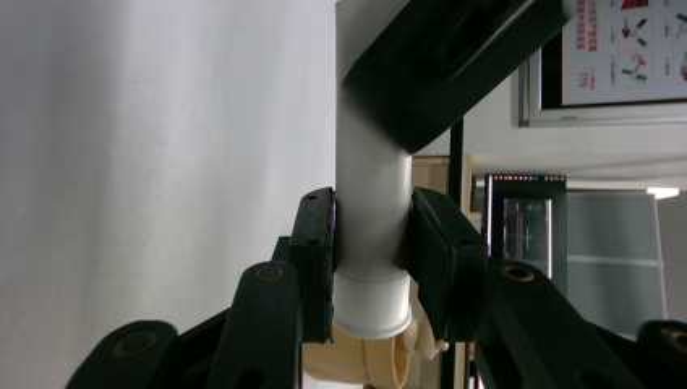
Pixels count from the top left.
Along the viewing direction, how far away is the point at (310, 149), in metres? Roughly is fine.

Roughly 0.27 m from the viewpoint.

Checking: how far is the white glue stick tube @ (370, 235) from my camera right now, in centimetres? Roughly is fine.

Maybe 9 cm.

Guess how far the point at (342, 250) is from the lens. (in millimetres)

I'd estimate 90 mm.

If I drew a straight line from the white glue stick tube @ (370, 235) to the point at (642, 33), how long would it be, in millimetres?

Around 1861 mm, point to point.

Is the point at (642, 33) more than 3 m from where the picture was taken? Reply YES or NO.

NO

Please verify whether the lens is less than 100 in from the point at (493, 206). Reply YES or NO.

YES

